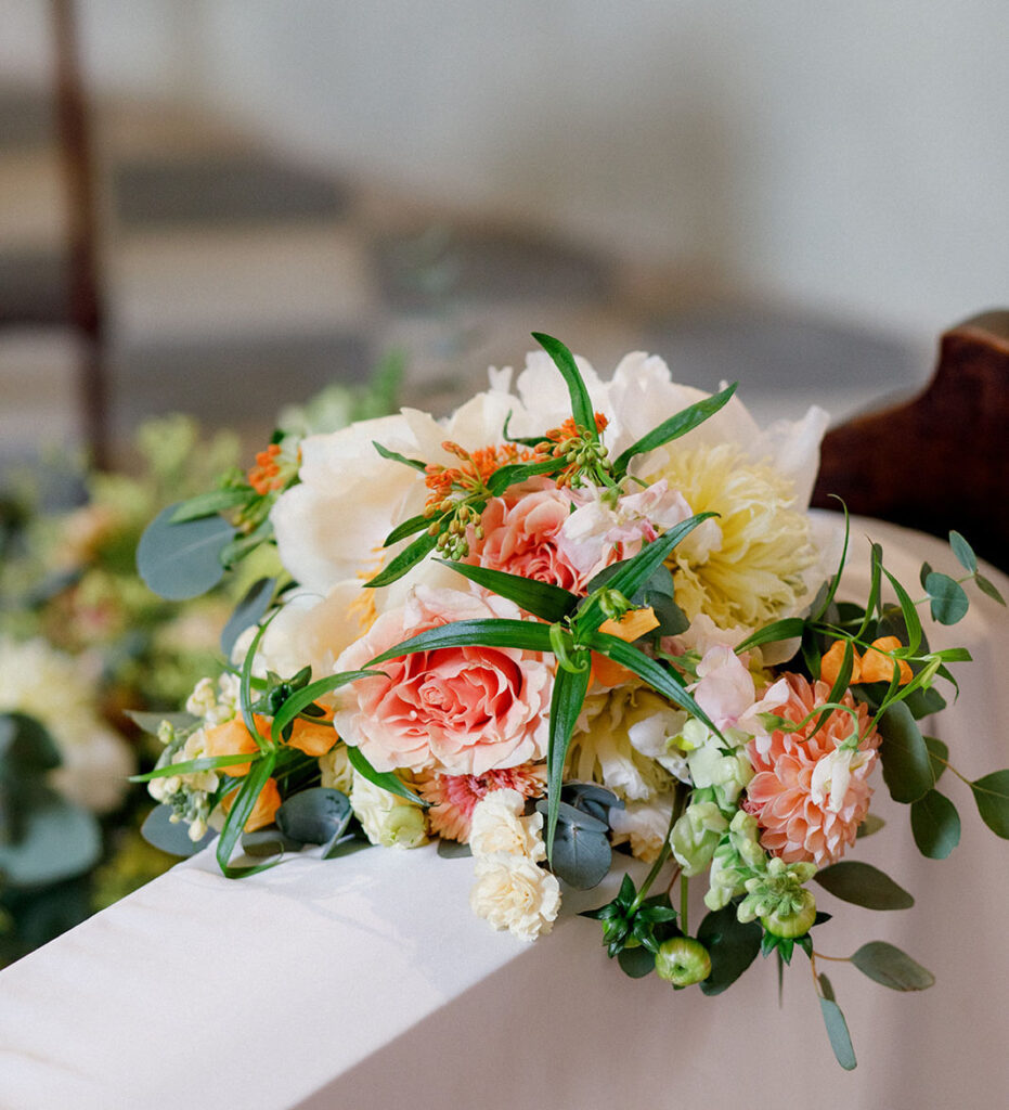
(1) depth from camera for the green foliage at pixel <863, 886>
(in m) Leave out the unit.
Solution: 0.738
(2) How far off is the green foliage at pixel <863, 886> from the green leaf at pixel <560, 738>, in m? Leave out the unit.
Solution: 0.173
(3) Would you say the green leaf at pixel <560, 738> lies more than 0.37 m from where the camera is?
Solution: yes
(4) How far does the camera sit from the white carnation at pixel <515, 894>, in m? Leave out the unit.
Solution: 0.677
